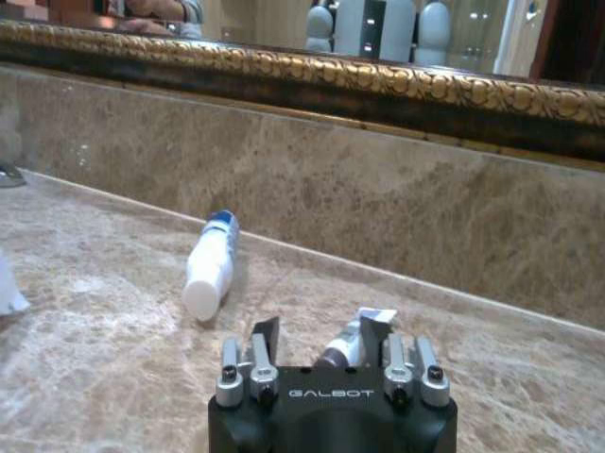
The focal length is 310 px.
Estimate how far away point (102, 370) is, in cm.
18.5
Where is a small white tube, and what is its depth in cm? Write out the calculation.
Position in the image: (211, 261)
Endpoints: (187, 261), (233, 268)
Apparent span = sqrt((233 - 187)^2 + (268 - 261)^2) = 47 px
True span: about 3.7 cm
Depth = focal length * true span / apparent span = 310 * 3.7 / 47 = 24.4 cm
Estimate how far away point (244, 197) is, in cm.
41.3
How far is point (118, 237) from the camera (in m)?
0.349
